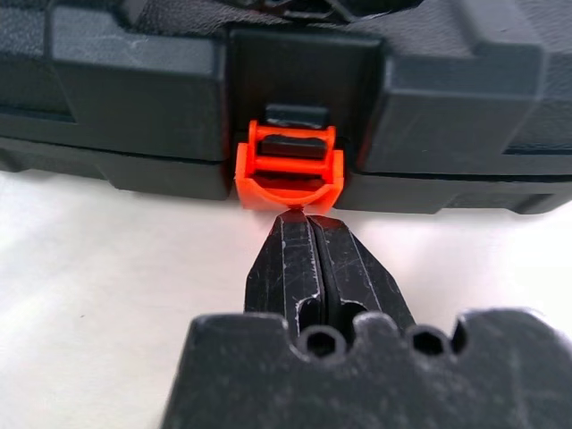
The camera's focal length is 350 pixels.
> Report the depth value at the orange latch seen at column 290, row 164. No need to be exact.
Depth: 9 cm.
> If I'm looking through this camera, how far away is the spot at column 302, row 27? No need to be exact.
The camera is 7 cm from the spot at column 302, row 27.
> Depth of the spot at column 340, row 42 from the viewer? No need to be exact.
Maybe 7 cm.
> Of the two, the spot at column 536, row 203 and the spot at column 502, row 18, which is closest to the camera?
The closer one is the spot at column 502, row 18.
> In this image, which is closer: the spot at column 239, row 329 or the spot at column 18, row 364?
The spot at column 239, row 329 is closer.
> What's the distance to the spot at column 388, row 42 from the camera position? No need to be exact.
Approximately 7 cm.
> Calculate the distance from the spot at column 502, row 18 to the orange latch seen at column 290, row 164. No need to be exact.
approx 5 cm
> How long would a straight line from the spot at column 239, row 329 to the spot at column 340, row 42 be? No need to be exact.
Straight line: 6 cm.
